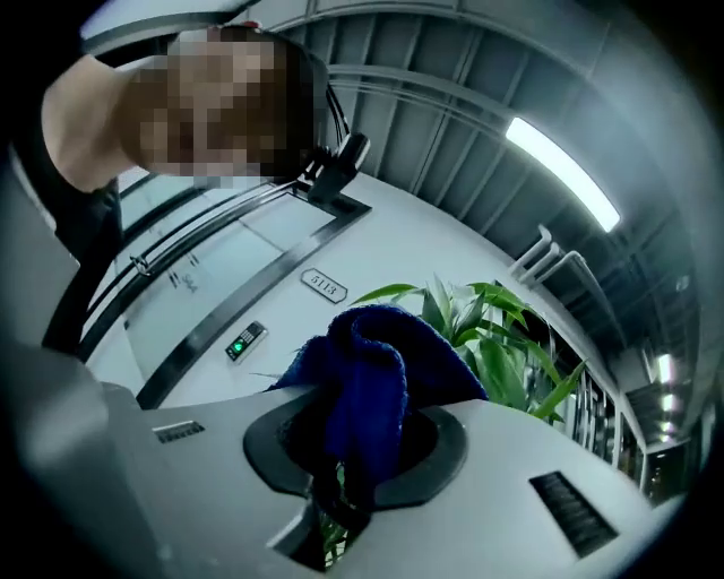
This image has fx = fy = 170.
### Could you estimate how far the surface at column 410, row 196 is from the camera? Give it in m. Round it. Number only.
1.72

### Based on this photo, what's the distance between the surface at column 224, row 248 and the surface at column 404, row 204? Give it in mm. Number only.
1581

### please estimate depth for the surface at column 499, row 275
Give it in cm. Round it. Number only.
126

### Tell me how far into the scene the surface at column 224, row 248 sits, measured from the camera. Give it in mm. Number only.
962

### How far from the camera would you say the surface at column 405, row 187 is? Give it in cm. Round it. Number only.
175

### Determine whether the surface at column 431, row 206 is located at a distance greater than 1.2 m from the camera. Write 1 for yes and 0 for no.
1

